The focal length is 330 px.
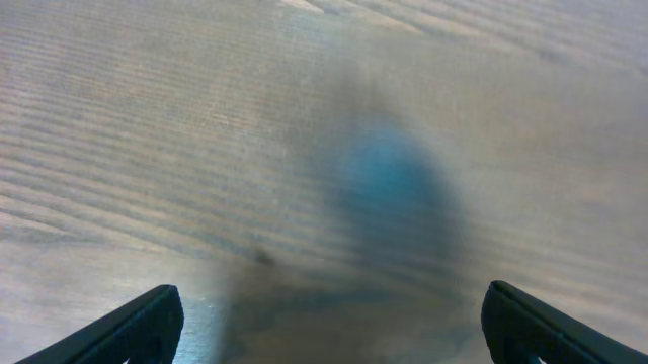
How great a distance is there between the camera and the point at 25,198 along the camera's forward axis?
161 mm

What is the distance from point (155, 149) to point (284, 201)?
2.99 inches

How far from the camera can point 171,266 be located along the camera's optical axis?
0.156 metres

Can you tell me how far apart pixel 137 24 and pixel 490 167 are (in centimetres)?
23.9

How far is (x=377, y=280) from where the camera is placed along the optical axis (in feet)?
0.536

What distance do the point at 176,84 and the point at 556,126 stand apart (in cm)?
24.1

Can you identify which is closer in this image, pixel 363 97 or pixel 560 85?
pixel 363 97

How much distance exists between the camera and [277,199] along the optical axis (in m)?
0.174

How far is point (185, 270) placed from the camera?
156mm

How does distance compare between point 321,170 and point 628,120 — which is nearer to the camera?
point 321,170

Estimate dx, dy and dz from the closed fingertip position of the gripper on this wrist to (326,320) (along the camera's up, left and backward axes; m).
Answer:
(-0.031, -0.001, -0.058)

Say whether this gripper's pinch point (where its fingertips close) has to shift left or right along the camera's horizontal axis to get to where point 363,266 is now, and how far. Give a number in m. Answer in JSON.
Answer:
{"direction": "right", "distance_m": 0.020}

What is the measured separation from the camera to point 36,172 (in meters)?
0.166

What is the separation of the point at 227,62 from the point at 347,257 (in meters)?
0.140

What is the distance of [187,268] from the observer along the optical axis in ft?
0.512

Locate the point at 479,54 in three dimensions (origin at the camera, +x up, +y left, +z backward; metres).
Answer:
(0.091, -0.108, -0.231)

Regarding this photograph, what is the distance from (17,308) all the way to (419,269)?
7.27 inches

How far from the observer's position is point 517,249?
0.582ft

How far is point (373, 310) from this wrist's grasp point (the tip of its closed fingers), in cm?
7.2

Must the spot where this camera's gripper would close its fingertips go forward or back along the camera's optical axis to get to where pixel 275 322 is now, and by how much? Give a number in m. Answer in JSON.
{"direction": "forward", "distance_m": 0.056}

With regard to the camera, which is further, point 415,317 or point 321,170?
point 321,170

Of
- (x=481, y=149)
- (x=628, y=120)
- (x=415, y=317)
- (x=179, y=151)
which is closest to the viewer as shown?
(x=415, y=317)

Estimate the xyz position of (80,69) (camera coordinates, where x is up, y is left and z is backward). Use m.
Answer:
(0.067, 0.145, -0.192)

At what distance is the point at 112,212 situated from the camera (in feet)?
0.533

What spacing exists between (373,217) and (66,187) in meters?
0.158

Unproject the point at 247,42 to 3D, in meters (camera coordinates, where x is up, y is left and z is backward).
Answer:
(0.091, 0.051, -0.212)

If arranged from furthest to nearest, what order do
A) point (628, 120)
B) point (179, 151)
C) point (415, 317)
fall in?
point (628, 120), point (179, 151), point (415, 317)
